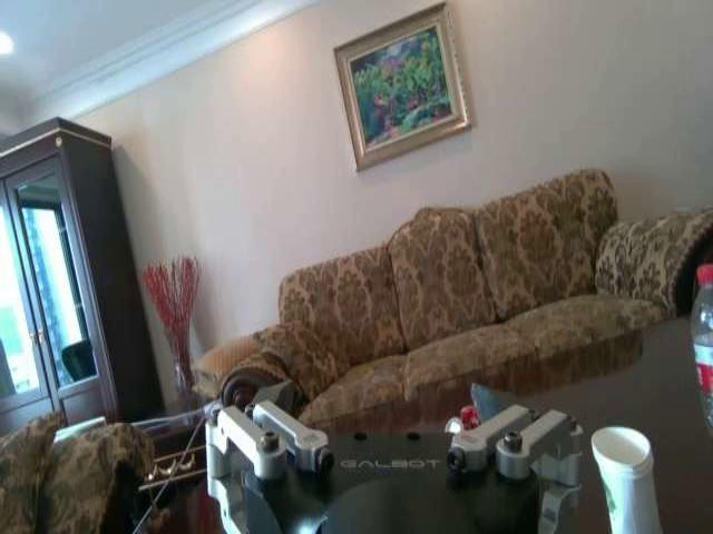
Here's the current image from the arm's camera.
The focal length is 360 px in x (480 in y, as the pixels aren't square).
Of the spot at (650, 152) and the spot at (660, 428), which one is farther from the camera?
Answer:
The spot at (650, 152)
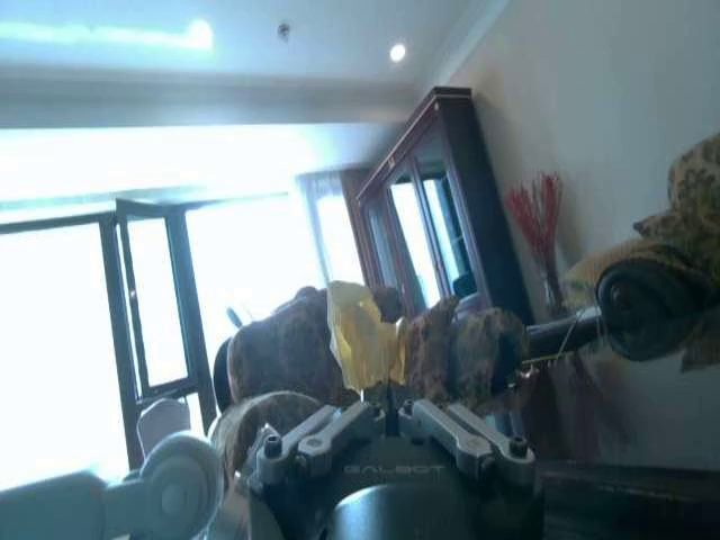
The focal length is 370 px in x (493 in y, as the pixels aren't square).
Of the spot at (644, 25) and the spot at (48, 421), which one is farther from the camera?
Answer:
The spot at (48, 421)
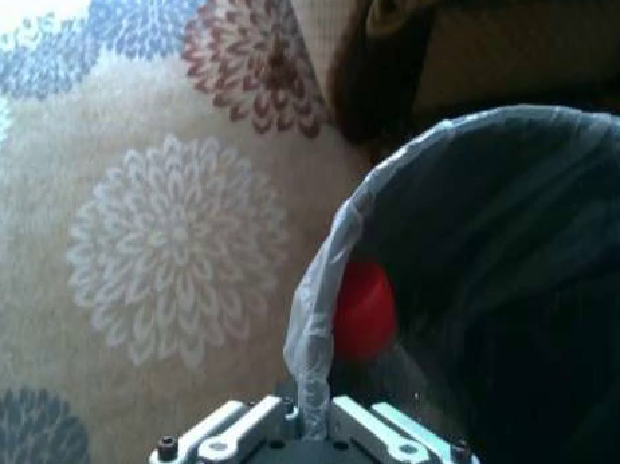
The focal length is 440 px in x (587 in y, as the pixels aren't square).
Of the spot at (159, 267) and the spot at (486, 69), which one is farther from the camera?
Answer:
The spot at (486, 69)
